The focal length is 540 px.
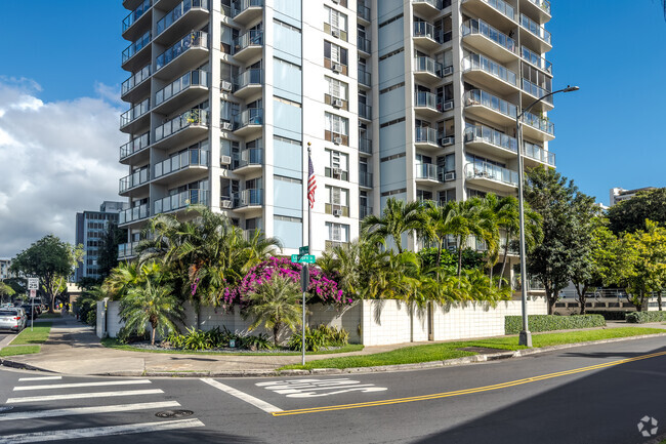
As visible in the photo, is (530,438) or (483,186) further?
(483,186)

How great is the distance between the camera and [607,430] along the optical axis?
8875 millimetres

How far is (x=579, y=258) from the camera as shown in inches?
1380

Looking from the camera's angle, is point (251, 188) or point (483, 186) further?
point (483, 186)

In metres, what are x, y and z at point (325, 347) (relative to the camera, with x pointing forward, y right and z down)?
(20.67, -0.29, 4.74)

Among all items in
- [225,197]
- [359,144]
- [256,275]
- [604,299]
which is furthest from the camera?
[604,299]

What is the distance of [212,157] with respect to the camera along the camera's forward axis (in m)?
34.4

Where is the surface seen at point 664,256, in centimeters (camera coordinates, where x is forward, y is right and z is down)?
(4216, 2564, 269)

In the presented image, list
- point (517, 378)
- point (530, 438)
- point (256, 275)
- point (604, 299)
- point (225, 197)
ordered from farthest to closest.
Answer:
1. point (604, 299)
2. point (225, 197)
3. point (256, 275)
4. point (517, 378)
5. point (530, 438)

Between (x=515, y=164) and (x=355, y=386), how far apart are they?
36.3 meters

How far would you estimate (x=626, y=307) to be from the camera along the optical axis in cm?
5125

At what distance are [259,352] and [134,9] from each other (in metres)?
36.4

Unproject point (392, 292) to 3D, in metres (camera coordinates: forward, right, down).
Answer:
(23.27, 2.56, 3.02)

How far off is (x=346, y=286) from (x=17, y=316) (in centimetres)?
2281

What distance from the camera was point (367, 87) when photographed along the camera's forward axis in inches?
1657

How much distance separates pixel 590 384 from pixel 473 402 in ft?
14.8

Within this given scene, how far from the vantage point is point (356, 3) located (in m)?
40.5

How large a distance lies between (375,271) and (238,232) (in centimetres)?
597

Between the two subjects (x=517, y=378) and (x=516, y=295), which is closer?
(x=517, y=378)

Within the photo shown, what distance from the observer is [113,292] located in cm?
2753

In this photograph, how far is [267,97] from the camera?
33.8 metres

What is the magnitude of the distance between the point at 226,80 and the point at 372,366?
25256mm

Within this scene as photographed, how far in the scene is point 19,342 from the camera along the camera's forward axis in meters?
24.7
